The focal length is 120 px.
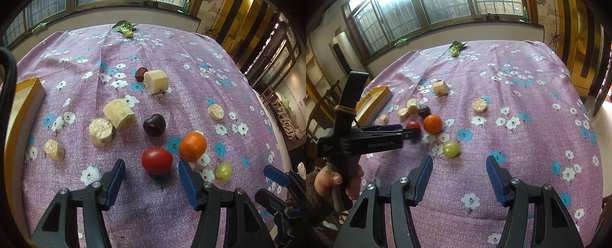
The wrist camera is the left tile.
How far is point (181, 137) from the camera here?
15.6cm

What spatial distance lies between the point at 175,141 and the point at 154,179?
0.057 meters

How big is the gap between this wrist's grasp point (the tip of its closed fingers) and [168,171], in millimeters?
24

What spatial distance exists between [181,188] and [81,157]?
4.89 inches

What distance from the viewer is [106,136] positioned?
0.409ft

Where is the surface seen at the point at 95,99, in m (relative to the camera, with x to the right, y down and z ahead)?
(-0.080, -0.046, 0.150)

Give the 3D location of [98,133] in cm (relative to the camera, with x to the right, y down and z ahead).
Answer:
(-5.9, 0.2, 12.3)

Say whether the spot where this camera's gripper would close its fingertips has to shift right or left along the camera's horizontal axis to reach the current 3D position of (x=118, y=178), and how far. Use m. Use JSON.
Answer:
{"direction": "left", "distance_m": 0.028}

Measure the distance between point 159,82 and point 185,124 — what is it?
7.3 centimetres

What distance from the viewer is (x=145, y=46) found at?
26.8 cm

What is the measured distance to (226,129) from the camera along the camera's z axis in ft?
0.581

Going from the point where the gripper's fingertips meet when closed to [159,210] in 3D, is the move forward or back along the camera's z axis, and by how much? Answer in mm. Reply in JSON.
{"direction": "back", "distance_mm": 22}

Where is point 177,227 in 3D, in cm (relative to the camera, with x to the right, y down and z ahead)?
(3.1, 11.2, 10.1)

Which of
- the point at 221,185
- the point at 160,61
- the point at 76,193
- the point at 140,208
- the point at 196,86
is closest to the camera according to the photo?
the point at 76,193

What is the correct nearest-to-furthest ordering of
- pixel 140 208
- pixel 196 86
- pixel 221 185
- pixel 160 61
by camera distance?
pixel 140 208, pixel 221 185, pixel 196 86, pixel 160 61

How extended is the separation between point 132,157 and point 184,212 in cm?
9.2

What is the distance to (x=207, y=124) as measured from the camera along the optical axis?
0.174 metres

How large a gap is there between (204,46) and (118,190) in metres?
0.582

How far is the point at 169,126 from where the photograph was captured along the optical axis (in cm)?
15.8

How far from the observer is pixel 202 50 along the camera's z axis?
1.133 ft

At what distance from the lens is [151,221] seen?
101 mm

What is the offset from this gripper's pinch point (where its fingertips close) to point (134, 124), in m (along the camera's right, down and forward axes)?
(-0.021, -0.043, 0.022)

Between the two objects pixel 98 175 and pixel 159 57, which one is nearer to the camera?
pixel 98 175

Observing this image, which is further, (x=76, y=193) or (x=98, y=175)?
(x=98, y=175)

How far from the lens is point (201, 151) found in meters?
0.121

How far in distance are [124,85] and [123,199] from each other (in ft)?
0.539
